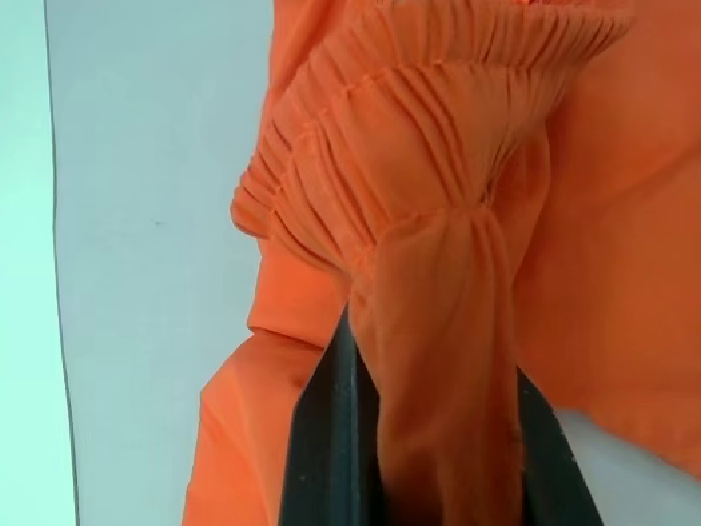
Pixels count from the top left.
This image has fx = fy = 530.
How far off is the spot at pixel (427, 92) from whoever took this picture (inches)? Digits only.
2.5

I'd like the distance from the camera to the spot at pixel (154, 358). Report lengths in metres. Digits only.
0.281

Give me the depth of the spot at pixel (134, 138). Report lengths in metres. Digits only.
0.349

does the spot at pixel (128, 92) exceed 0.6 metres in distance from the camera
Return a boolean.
false

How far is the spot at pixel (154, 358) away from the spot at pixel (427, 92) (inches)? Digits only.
10.1

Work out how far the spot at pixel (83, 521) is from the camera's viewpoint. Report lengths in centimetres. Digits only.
27.0

